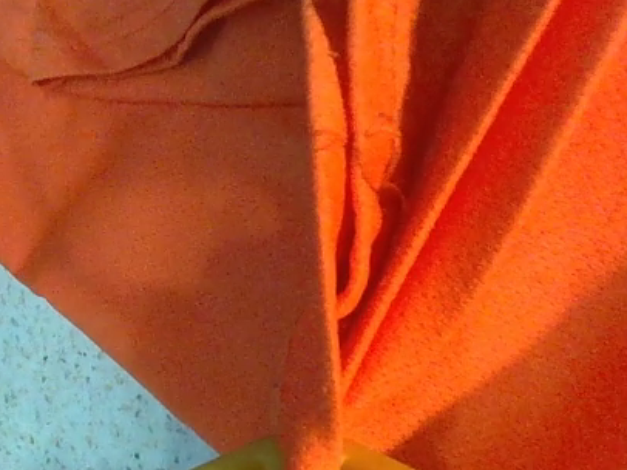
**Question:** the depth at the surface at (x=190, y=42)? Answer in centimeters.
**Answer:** 15.7cm

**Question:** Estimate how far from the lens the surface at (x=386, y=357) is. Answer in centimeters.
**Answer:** 11.0cm

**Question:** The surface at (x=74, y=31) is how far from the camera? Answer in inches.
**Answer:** 7.2in

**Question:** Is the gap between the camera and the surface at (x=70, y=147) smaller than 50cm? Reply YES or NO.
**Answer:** YES

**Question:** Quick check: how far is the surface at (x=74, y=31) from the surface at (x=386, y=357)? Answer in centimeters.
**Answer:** 14.1cm

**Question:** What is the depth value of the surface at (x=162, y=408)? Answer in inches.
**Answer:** 7.4in

